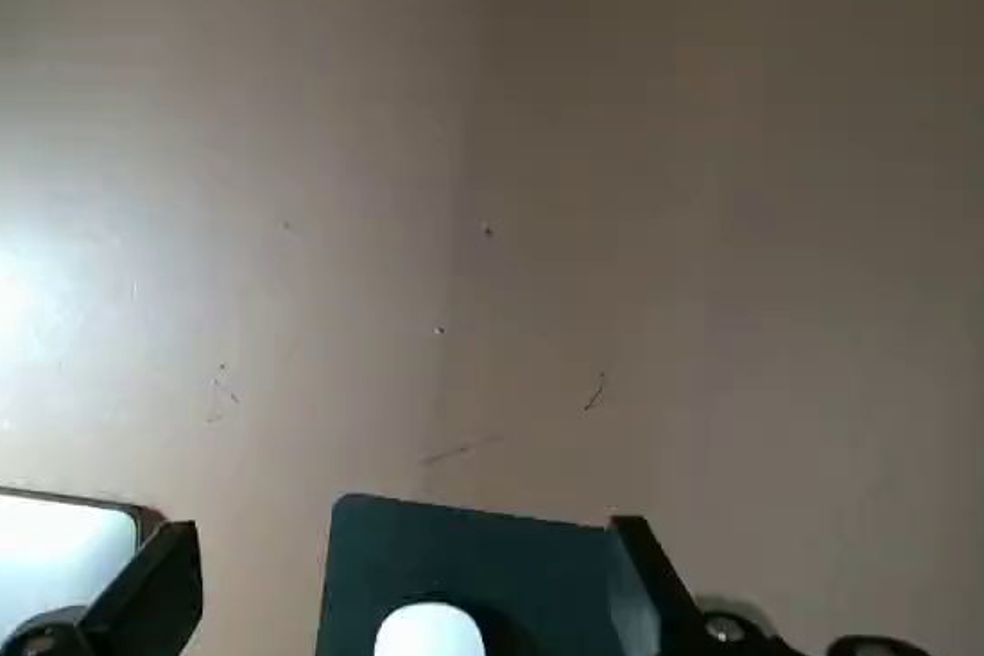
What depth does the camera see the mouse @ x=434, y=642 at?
That's 33.9 centimetres.
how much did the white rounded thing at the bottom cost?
can't tell from the photo
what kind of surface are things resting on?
a plain, light brownish tabletop with some marks
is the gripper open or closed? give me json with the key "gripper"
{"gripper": "open"}
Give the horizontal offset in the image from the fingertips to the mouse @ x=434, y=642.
Probably 0.1 centimetres to the right.
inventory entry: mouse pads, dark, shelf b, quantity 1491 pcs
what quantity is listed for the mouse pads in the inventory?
1491 pcs
